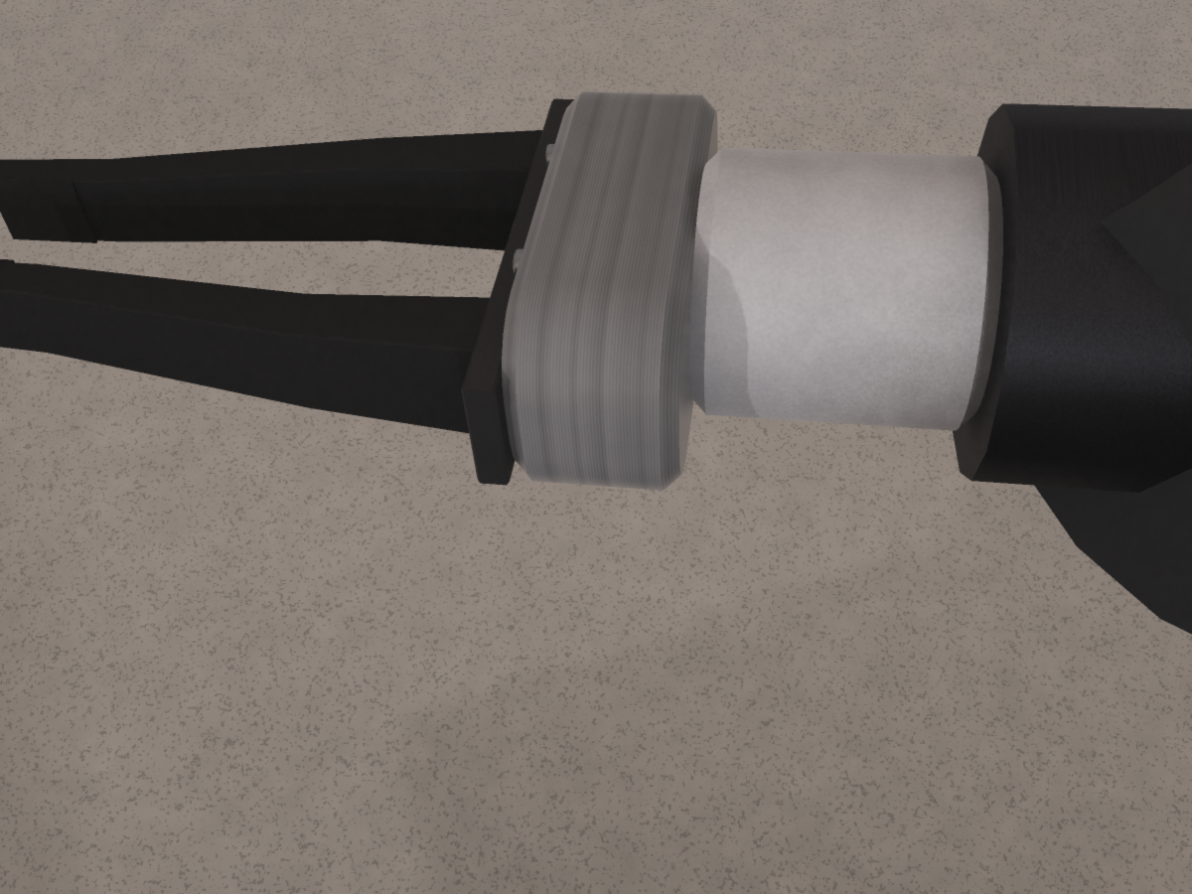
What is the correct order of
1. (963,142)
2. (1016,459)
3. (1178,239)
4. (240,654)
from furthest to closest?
1. (963,142)
2. (240,654)
3. (1016,459)
4. (1178,239)

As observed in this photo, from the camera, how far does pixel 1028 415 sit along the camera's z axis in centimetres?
21.3

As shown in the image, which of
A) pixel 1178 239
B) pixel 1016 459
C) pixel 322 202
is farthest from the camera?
pixel 322 202

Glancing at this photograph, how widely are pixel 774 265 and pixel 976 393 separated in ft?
0.143

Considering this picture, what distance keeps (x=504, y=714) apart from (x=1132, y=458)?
4.290 ft

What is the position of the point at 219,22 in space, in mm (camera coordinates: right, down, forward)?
(-656, -739, 2193)

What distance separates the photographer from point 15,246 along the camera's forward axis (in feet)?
6.211

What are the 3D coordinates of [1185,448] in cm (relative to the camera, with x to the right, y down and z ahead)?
(10.0, 0.0, 21.3)

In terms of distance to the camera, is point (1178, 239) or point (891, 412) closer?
point (1178, 239)

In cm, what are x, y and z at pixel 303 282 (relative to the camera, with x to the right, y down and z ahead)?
(-43.0, -24.2, 185.1)

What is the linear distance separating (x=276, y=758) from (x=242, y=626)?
179 millimetres

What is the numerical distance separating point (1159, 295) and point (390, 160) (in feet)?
0.499

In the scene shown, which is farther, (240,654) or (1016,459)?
(240,654)

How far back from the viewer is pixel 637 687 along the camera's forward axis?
1489 mm

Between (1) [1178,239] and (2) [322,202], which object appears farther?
(2) [322,202]

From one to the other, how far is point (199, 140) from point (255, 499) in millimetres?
707

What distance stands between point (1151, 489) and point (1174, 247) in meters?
0.052

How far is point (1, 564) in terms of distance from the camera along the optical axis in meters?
1.585

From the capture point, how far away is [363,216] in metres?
0.273

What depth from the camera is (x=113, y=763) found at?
4.720ft

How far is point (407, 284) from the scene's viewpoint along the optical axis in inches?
72.78

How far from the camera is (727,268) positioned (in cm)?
22.0

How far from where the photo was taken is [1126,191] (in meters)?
0.205
